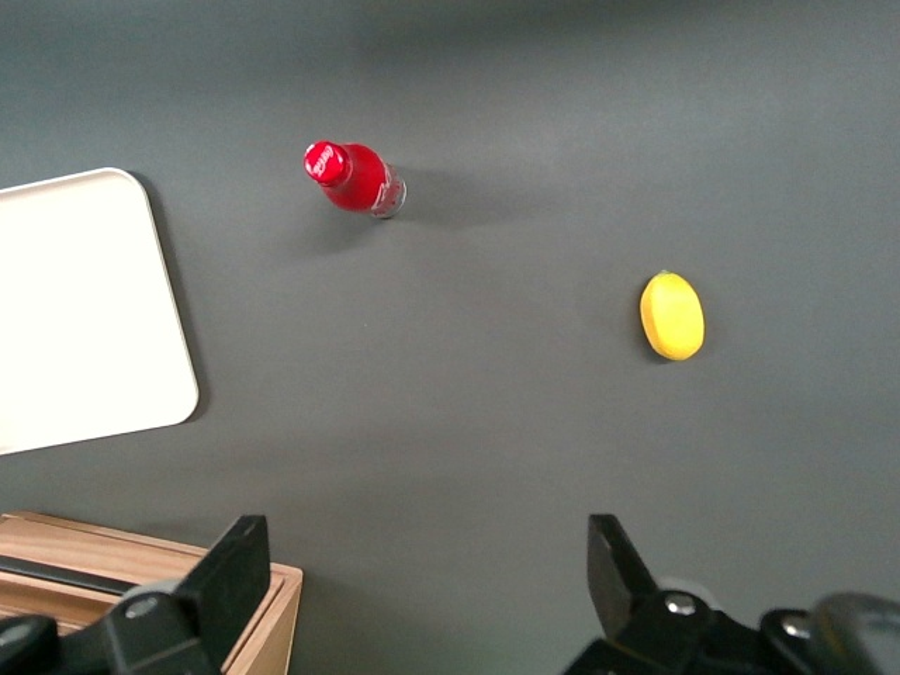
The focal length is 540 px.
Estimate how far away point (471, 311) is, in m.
0.536
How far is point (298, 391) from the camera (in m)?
0.552
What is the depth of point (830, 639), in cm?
8.4
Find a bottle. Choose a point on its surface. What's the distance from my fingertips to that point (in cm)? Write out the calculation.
Where the fingertips would meet: at (422, 524), depth ~ 15.5 cm
Bottle: at (352, 175), depth ~ 38.4 cm
Ahead = object depth - fingertip depth = 38.4 - 15.5 = 22.9 cm
Right of the fingertips ~ -6.4 cm
Down from the fingertips ~ -16.9 cm
Total distance = sqrt(ahead**2 + right**2 + down**2) = sqrt(22.9**2 + (-6.4)**2 + (-16.9)**2) = 29.2 cm
